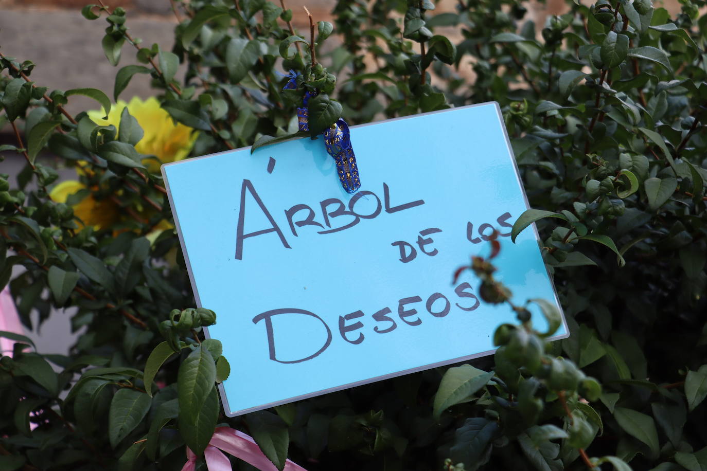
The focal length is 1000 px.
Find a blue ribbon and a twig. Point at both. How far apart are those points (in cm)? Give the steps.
Blue ribbon: pixel (332, 142), depth: about 62.8 cm
Twig: pixel (597, 111), depth: about 65.9 cm
Difference in the image plane: about 17.6 cm
Depth difference = 65.9 - 62.8 = 3.1 cm
Distance = sqrt(difference in the image plane^2 + depth difference^2) = sqrt(17.6^2 + 3.1^2) = 17.9 cm
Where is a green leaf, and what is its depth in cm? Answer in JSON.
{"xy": [195, 381], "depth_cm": 53.9}
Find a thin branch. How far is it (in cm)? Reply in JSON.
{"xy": [311, 39], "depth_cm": 59.3}
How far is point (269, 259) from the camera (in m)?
0.620
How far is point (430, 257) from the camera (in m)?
0.626
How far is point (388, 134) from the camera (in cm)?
64.6
